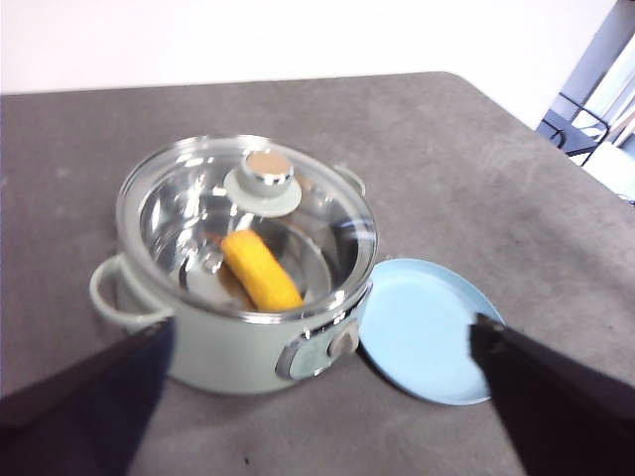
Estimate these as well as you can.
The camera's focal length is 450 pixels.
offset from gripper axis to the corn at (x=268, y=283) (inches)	left 2, then down 5
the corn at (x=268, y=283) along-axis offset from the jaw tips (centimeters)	28
